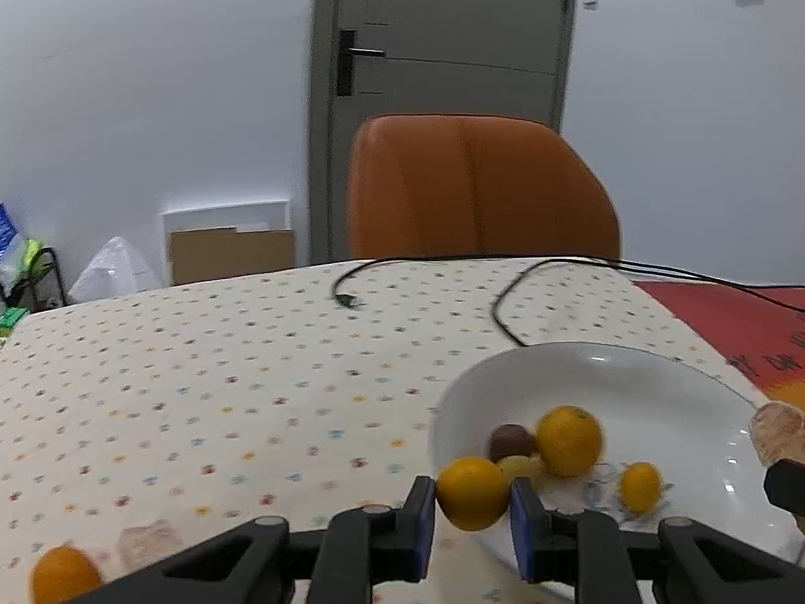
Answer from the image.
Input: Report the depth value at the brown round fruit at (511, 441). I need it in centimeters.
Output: 25.8 centimeters
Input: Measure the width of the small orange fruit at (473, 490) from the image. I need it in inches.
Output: 0.9 inches
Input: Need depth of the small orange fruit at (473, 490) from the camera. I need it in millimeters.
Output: 145 millimeters
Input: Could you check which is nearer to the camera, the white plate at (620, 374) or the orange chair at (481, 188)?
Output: The white plate
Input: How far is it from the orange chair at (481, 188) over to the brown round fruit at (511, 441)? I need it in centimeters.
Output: 55.8 centimeters
